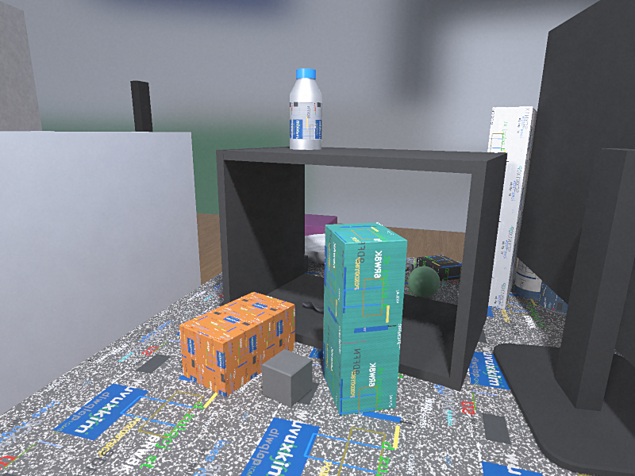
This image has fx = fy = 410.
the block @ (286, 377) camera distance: 0.437 meters
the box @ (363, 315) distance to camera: 0.407 meters
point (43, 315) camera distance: 0.703 meters
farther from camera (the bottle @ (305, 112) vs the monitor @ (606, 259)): The bottle
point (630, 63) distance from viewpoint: 0.411 meters
